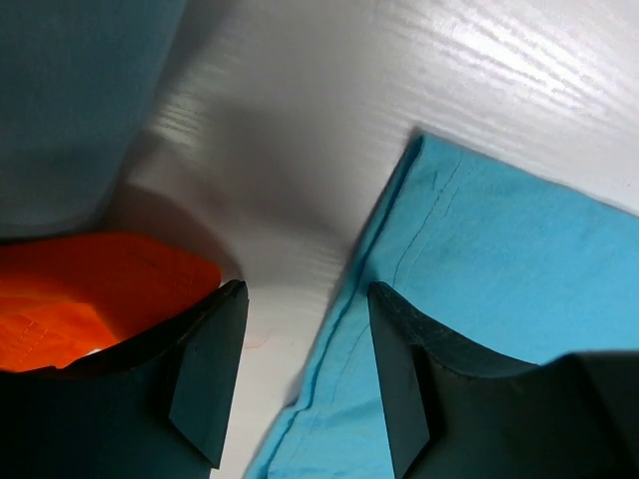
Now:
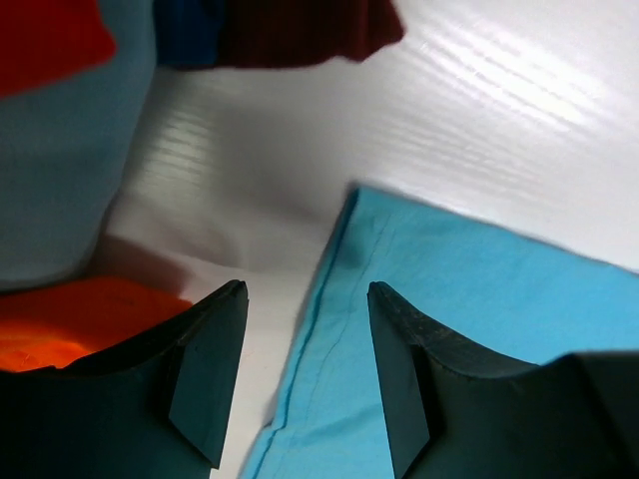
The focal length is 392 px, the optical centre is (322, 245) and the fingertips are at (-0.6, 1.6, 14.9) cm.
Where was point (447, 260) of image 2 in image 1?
[510, 227]
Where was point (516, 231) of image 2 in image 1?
[591, 195]
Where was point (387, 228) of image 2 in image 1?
[449, 185]
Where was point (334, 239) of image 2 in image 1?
[387, 197]
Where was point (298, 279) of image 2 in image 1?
[341, 242]
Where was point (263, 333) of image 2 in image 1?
[293, 305]
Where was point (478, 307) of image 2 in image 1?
[535, 282]
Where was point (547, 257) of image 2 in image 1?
[620, 227]
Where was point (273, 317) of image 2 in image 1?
[307, 286]
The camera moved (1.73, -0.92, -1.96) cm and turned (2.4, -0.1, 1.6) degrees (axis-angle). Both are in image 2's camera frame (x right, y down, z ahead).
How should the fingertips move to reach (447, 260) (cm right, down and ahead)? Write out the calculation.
In image 1: (510, 227)
Lens distortion: small
With the camera's turn undone = (510, 227) rotated by (-2.4, 0.1, -1.6) degrees = (510, 238)
Disparity in x = 510 - 447 = 63 px
Pixels from centre = 510 - 322 = 188 px
Depth = (focal length * move right - pixels from centre * move ahead) / disparity = (392 * 1.73 - 188 * (-1.96)) / 63 = (678.16 - (-368.48)) / 63 = 1046.64 / 63 = 16.6 cm
Right of the camera = (x - centre x) * depth / focal length = (447 - 322) * 16.6 / 392 = 5.3 cm
Down from the camera = (y - centre y) * depth / focal length = (260 - 245) * 16.6 / 392 = 0.6 cm
From the fingertips = (right, down, depth) - fingertips = (5.3, 0.6, 16.6) - (-0.6, 1.6, 14.9) = (5.9, -1.0, 1.7) cm
If I closed now, would that point be between the fingertips? no
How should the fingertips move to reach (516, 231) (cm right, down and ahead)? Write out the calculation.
In image 1: (591, 195)
Lens distortion: small
With the camera's turn undone = (591, 195) rotated by (-2.4, 0.1, -1.6) degrees = (589, 204)
Disparity in x = 589 - 516 = 73 px
Pixels from centre = 589 - 322 = 267 px
Depth = (focal length * move right - pixels from centre * move ahead) / disparity = (392 * 1.73 - 267 * (-1.96)) / 73 = (678.16 - (-523.32)) / 73 = 1201.48 / 73 = 16.5 cm
Right of the camera = (x - centre x) * depth / focal length = (516 - 322) * 16.5 / 392 = 8.2 cm
Down from the camera = (y - centre y) * depth / focal length = (231 - 245) * 16.5 / 392 = -0.6 cm
From the fingertips = (right, down, depth) - fingertips = (8.2, -0.6, 16.5) - (-0.6, 1.6, 14.9) = (8.8, -2.2, 1.6) cm
If I closed now, would that point be between the fingertips? no
